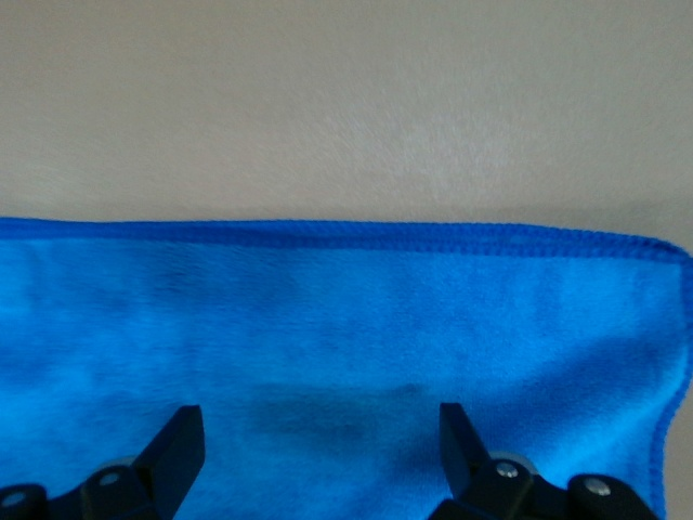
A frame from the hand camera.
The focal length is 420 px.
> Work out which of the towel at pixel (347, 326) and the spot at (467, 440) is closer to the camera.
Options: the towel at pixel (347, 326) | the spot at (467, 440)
the spot at (467, 440)
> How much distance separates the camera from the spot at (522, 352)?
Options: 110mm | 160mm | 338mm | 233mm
160mm
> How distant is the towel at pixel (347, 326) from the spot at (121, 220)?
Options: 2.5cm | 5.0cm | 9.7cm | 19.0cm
9.7cm
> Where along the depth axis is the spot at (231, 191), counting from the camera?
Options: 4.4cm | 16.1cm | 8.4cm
16.1cm
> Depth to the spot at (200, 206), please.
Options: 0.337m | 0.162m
0.162m
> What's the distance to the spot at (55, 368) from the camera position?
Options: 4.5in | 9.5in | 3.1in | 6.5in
6.5in
